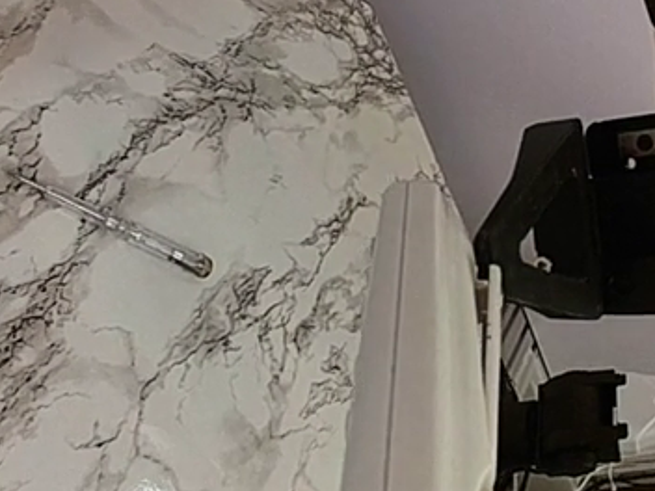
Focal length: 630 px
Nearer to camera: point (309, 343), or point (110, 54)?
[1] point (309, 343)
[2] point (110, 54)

2

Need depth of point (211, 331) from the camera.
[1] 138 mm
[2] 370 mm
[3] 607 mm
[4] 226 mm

2

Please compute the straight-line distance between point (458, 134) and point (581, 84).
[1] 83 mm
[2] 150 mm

2

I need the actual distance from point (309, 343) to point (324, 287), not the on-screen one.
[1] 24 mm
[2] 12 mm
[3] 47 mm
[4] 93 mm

3

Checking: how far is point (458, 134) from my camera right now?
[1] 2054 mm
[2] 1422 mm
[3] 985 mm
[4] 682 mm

4

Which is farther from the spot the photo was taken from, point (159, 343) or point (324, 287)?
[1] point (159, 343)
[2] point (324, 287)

2

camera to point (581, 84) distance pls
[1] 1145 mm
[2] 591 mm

2

